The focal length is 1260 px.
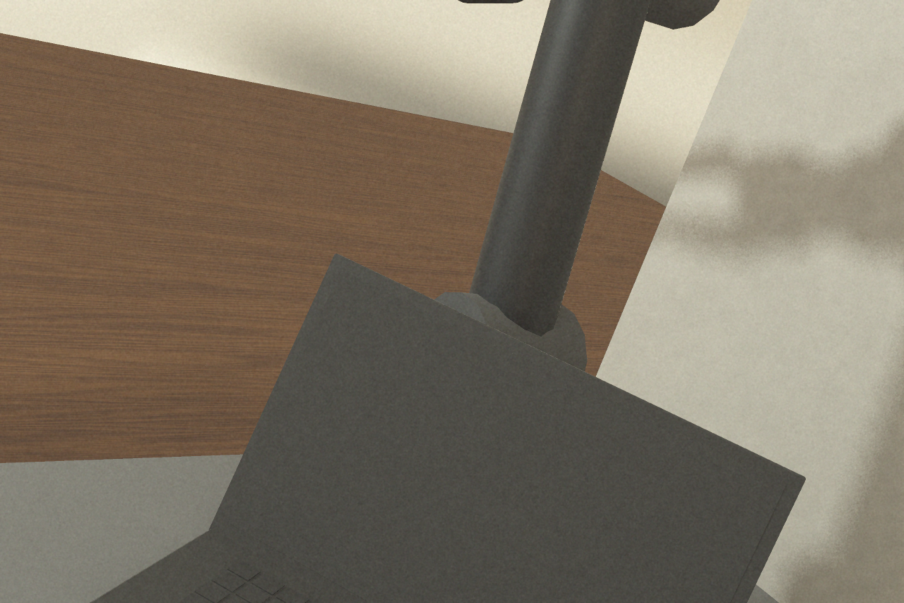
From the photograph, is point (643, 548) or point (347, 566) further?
point (347, 566)

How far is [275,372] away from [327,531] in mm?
1966

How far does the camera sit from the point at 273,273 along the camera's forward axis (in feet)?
11.031

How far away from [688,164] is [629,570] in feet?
1.639

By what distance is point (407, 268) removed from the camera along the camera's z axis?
381.1cm

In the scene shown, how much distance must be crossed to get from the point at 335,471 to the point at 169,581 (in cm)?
12.7

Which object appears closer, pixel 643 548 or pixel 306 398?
pixel 643 548

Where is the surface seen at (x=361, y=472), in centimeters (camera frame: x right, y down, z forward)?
(-5.9, 11.3, 82.6)

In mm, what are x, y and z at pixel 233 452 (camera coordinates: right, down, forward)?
(-412, 285, 2367)

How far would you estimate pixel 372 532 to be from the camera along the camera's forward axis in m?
0.821

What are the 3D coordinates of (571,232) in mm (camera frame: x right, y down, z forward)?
(81, -46, 845)

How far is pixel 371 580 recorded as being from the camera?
81.9cm

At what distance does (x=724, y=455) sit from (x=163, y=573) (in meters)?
0.355

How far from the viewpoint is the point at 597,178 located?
0.848 meters

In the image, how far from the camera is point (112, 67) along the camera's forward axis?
4933 mm

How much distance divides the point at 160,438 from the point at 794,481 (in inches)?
68.68

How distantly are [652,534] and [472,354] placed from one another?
16.1cm

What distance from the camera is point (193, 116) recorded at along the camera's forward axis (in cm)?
465.4

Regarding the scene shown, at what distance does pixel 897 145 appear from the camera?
3.311ft

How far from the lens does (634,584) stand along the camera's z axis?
773mm
